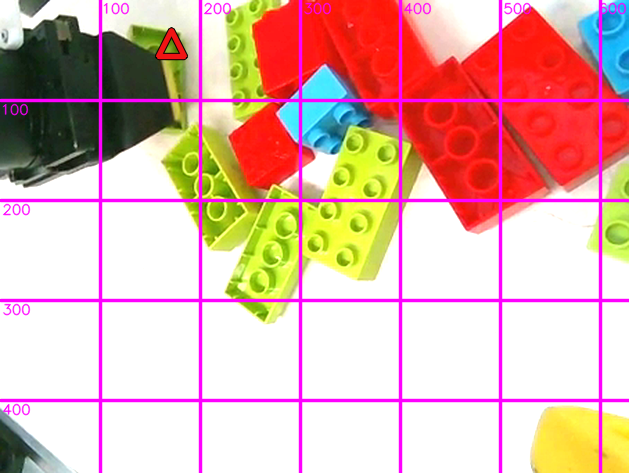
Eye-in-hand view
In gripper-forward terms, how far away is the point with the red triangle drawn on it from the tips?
About 28.4 cm
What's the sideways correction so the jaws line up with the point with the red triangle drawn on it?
5.2 cm to the left
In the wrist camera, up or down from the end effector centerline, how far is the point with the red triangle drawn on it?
2.9 cm up
